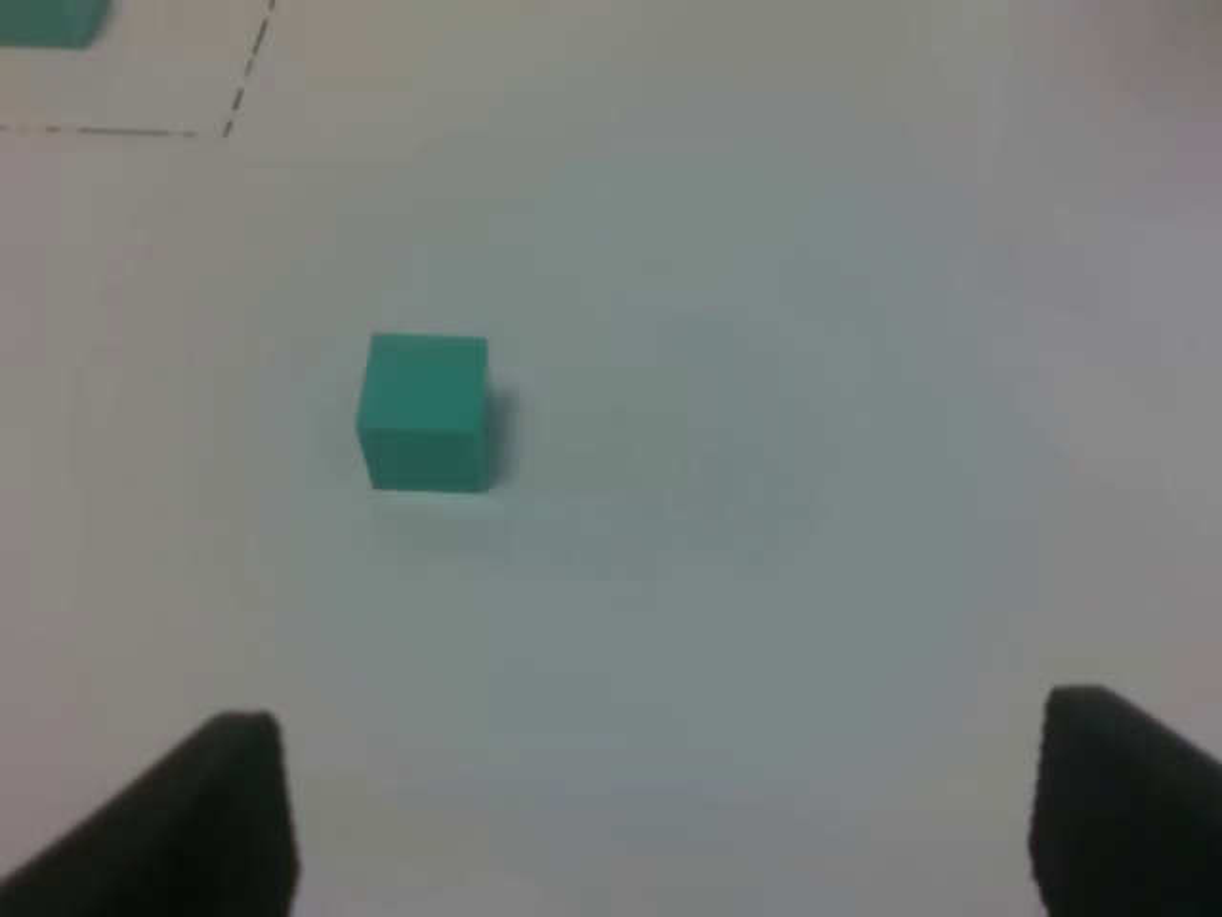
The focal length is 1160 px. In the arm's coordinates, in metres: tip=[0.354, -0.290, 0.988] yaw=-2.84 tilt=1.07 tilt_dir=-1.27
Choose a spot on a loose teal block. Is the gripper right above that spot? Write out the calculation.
Loose teal block: pixel (422, 411)
Spot straight below the gripper: below the picture
Offset right in the picture ≈ -0.055 m
Offset up in the picture ≈ 0.196 m
Picture right, in the arm's axes = (cos(yaw), sin(yaw)) = (cos(-2.84), sin(-2.84)) = (-0.955, -0.297)
Picture up, in the arm's axes = (-sin(yaw), cos(yaw)) = (0.297, -0.955)
Move = offset right × picture right + offset up × picture up = -0.055 × (-0.955, -0.297) + 0.196 × (0.297, -0.955) = (0.111, -0.171) m
Target = tip + move = (0.354, -0.290) + (0.111, -0.171) = (0.465, -0.461) m
Distance to move = √(0.111² + (-0.171)²) = 0.204 m
Lined up (within 0.02 m)? 0.204 ≥ 0.02, so no
